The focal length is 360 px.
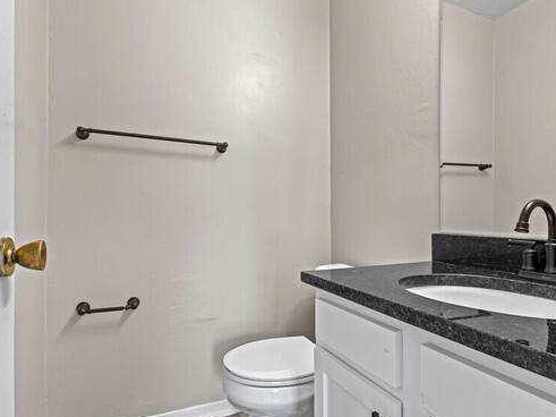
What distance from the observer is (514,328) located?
568 millimetres

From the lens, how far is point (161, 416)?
163 cm

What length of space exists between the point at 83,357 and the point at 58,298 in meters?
0.27

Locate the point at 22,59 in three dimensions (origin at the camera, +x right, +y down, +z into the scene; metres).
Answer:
(-0.81, -0.47, 1.13)

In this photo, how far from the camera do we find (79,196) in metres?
1.51

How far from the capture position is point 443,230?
4.41 feet

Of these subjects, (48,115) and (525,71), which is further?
(48,115)

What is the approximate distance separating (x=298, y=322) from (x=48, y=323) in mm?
1185

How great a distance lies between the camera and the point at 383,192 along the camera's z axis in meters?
1.64

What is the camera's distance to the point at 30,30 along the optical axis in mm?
1220

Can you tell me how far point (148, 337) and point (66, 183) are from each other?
2.50 ft

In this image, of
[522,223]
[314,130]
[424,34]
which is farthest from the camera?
[314,130]

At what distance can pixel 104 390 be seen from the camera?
1.53m

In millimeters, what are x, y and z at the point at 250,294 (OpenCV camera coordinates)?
(-142, 442, 1853)

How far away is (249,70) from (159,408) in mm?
1692

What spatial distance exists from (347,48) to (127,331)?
68.9 inches

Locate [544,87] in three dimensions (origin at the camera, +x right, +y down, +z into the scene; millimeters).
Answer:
(747, -339, 1035)

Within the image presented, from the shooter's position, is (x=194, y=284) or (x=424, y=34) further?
(x=194, y=284)

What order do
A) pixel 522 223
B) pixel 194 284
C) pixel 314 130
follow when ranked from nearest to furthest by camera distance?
1. pixel 522 223
2. pixel 194 284
3. pixel 314 130

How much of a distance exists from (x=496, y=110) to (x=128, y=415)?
1879 millimetres

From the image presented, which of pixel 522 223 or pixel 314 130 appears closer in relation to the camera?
pixel 522 223

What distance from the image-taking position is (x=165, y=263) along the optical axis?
1664 mm

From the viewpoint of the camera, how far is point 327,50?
6.74ft
